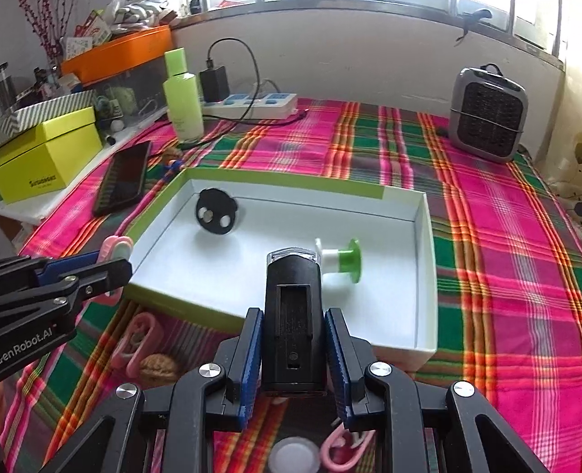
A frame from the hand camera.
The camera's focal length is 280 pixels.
Question: From the camera, how far is pixel (264,192)?
1: 0.27 meters
2: 0.17 meters
Answer: 1: 0.27 meters

Question: From the camera, how far is pixel (317,106)?
1: 0.48 meters
2: 0.22 meters
Answer: 1: 0.48 meters

Question: From the camera, how far is pixel (295,22)?
1: 0.70 meters
2: 0.47 meters
3: 1.55 meters
4: 1.04 meters
Answer: 2: 0.47 meters

Question: From the camera, how far is pixel (193,364)?
1: 0.33 meters
2: 0.17 meters
Answer: 2: 0.17 meters

